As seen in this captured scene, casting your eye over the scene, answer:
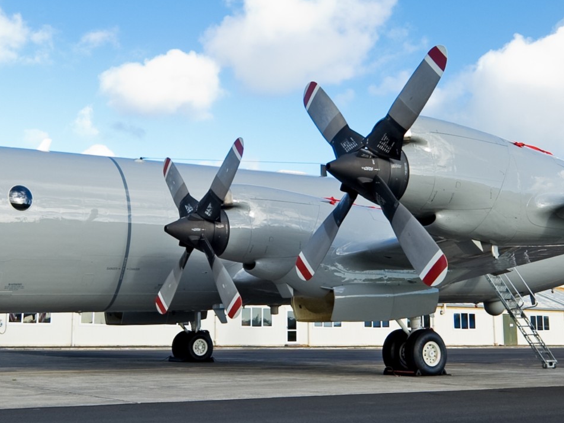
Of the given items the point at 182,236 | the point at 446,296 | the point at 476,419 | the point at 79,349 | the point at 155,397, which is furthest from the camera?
the point at 79,349

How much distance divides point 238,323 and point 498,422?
99.3 feet

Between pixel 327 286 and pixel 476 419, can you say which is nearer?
pixel 476 419

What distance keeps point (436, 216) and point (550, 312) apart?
3752cm

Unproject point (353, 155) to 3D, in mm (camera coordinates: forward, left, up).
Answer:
(9550, -846, 657)

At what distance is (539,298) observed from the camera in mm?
45539

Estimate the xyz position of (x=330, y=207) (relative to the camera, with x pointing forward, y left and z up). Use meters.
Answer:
(12.95, -0.78, 0.06)

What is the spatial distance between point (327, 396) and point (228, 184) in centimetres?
373

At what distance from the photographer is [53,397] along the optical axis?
935 centimetres

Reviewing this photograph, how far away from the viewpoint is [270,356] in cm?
2495

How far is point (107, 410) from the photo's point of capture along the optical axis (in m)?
7.90

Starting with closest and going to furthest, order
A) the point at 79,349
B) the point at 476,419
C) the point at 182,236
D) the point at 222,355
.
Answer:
1. the point at 476,419
2. the point at 182,236
3. the point at 222,355
4. the point at 79,349

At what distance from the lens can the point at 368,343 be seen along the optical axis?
4139cm

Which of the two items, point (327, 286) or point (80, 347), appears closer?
point (327, 286)

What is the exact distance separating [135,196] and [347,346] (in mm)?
27431

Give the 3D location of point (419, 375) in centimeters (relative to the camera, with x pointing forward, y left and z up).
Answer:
(1327, -226, -268)

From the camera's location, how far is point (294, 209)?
41.1 feet

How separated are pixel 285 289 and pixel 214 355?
1345 cm

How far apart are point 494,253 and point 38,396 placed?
5738 mm

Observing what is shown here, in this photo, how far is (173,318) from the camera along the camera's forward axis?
17091 mm

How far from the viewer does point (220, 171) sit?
1190 cm

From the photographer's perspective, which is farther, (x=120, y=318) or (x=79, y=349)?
(x=79, y=349)

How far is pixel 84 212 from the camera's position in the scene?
42.4 ft
